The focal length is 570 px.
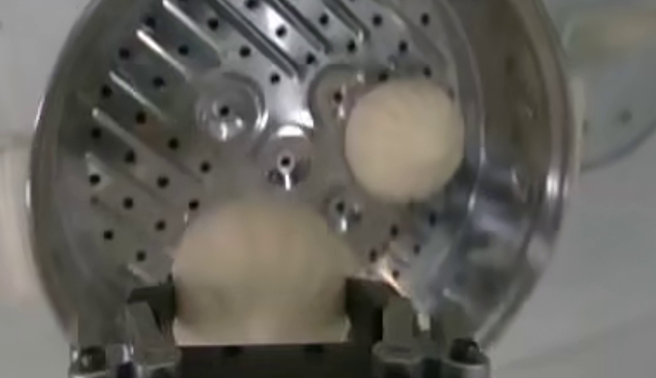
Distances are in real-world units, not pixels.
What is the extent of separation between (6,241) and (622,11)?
0.55 m

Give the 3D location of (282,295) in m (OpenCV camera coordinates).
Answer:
(-0.019, 0.042, 0.228)

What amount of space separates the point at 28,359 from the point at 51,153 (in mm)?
305

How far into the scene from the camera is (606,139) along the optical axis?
63.0cm

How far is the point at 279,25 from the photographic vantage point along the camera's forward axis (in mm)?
336

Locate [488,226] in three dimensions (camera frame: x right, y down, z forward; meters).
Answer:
(0.103, 0.024, 0.392)

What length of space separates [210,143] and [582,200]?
1.505ft

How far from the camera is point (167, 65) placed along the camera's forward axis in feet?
1.04

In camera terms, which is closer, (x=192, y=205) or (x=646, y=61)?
(x=192, y=205)

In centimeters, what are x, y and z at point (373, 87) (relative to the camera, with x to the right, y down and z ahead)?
(2.7, -6.4, 36.5)

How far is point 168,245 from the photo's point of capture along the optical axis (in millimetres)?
348

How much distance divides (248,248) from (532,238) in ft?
0.66

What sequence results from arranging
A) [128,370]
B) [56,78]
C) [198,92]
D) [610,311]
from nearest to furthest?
[128,370] < [56,78] < [198,92] < [610,311]

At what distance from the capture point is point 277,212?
0.24 m

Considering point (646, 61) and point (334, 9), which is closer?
point (334, 9)

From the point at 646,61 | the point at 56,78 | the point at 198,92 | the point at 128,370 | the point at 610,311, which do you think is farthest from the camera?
the point at 610,311

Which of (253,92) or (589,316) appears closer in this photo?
(253,92)

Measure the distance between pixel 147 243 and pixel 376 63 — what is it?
0.598 feet

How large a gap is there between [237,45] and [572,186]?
209mm

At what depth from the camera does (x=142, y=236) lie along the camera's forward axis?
341mm

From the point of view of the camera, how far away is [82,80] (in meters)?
0.30

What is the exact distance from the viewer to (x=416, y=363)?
158mm

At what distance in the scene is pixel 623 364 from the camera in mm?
683
